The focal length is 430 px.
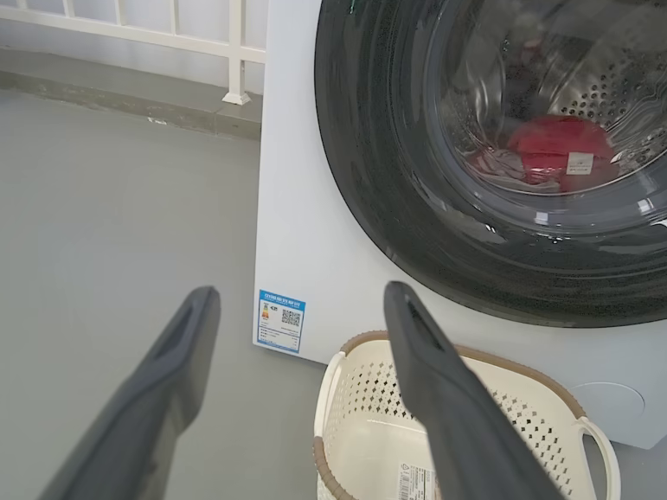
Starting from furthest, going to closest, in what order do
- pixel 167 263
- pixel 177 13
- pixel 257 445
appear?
pixel 177 13, pixel 167 263, pixel 257 445

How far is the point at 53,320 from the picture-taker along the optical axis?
1.980ft

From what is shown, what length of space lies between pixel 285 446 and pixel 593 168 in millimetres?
467

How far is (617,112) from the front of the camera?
1.371ft

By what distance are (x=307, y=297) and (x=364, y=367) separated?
0.359ft

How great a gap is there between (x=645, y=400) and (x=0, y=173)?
1.222 meters

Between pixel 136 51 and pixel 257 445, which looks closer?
pixel 257 445

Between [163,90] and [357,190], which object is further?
[163,90]

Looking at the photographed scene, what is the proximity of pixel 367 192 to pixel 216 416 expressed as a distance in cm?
34.4

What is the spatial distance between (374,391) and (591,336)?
0.257 metres

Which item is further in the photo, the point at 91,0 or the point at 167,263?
the point at 91,0

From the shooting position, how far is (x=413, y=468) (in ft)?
1.700

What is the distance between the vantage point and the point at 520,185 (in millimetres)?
476

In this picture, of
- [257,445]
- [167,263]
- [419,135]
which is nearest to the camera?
[419,135]

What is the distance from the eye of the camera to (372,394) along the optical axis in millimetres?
554

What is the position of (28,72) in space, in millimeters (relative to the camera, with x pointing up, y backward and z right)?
(513, -1128, -884)

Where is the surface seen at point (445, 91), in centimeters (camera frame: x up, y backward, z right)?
(15.1, -39.6, 10.6)

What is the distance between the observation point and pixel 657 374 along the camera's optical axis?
48.9 centimetres

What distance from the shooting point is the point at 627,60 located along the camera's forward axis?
0.376 meters

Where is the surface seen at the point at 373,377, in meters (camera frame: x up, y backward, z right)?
(-0.159, -0.541, 0.049)

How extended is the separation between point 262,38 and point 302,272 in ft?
2.553

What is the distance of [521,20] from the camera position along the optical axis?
0.365 m

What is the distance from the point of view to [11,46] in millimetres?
1210
